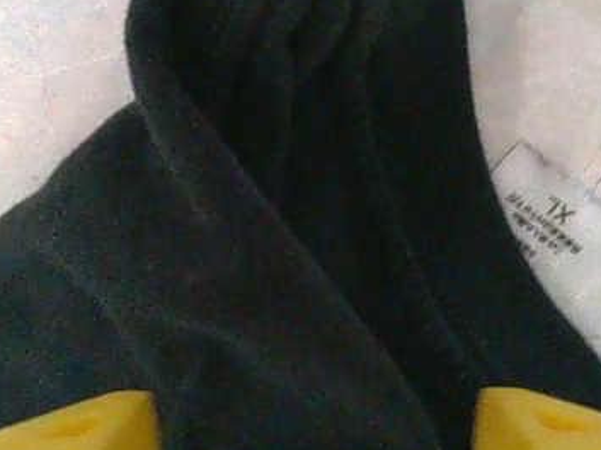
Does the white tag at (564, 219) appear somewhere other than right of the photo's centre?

no

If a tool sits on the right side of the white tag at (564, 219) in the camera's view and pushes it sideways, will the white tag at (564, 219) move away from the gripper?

no

